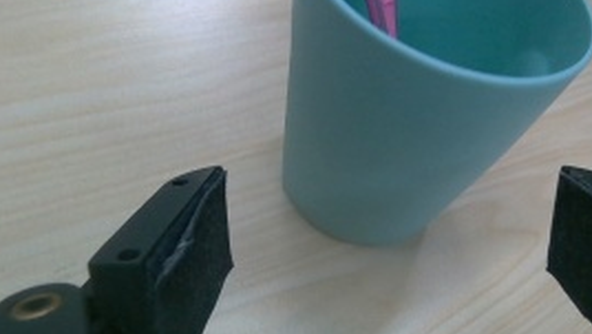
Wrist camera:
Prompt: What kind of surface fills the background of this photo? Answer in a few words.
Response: A pale, wood-grained surface

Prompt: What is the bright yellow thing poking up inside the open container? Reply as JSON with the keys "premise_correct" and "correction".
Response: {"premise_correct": false, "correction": "The thing inside the container is pink, not yellow; only part of it is visible, so it is unclear what it is."}

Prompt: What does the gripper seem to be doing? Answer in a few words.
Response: Possibly reaching to grasp a container

Prompt: Using depth, how far is the cup at <416, 87> from the surface at <184, 102>? Round it.
Response: Approximately 13 centimeters

